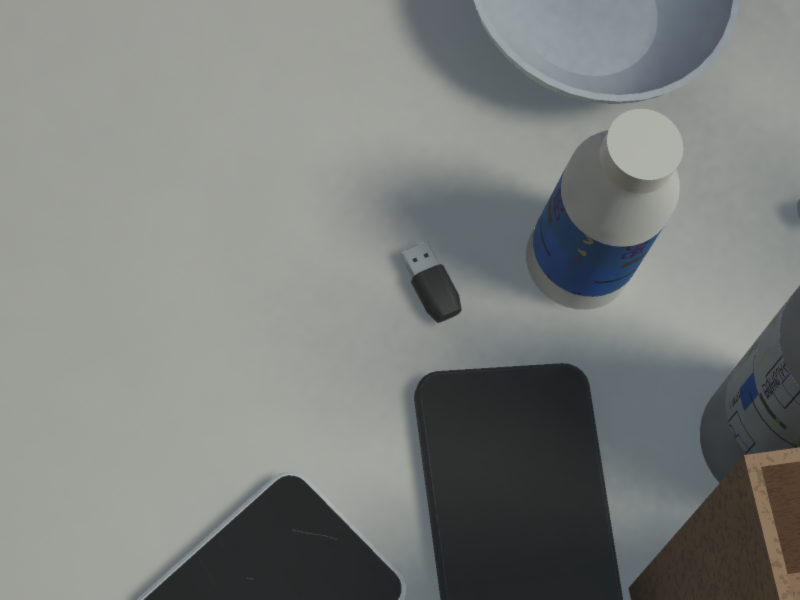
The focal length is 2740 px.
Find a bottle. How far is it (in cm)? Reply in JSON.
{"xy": [606, 211], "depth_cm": 106.5}
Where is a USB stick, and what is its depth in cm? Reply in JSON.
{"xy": [432, 283], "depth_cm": 112.8}
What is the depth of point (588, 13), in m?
1.194
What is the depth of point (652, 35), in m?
1.195
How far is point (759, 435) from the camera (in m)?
1.072
